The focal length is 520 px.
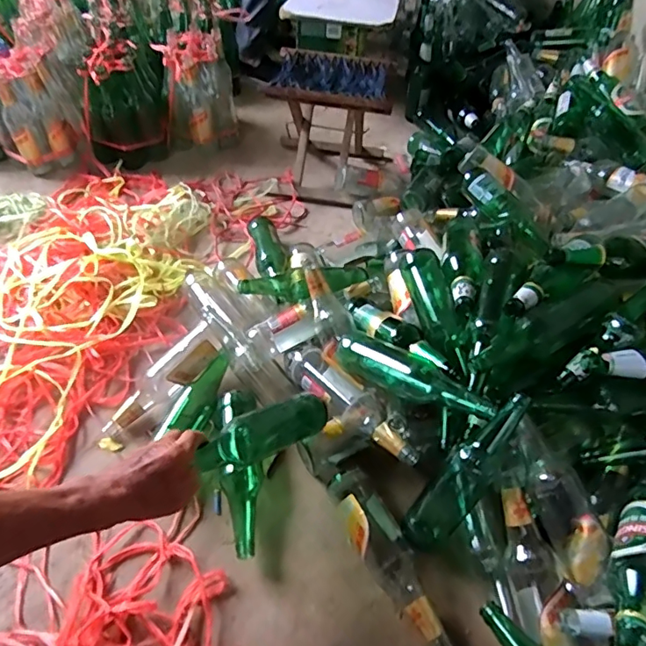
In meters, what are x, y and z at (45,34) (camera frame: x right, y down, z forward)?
(-0.823, -0.855, 1.529)

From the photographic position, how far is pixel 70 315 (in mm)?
1059

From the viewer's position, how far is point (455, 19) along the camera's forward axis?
2055 millimetres

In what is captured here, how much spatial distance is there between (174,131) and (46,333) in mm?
800

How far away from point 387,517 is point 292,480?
6.21 inches

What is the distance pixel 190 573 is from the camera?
0.747m

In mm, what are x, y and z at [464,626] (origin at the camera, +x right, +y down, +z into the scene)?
(197, 420, 715)

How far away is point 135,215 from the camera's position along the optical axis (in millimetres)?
1220

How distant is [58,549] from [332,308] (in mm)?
567

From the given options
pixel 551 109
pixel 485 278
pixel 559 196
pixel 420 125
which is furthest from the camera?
pixel 420 125

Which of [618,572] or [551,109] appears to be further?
[551,109]

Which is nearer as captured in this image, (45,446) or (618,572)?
(618,572)

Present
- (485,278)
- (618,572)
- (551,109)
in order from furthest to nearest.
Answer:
1. (551,109)
2. (485,278)
3. (618,572)

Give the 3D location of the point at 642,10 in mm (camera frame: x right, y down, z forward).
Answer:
(973, -952, 1569)

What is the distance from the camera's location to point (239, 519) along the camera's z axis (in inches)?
30.66

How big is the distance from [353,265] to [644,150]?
762 mm

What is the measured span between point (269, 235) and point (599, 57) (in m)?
1.218

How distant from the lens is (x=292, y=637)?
68.7 cm

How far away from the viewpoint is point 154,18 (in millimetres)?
2055

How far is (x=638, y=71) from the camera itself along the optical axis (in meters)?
1.415

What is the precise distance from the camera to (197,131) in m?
1.536

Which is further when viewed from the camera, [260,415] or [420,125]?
[420,125]

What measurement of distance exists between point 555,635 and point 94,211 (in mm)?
1219
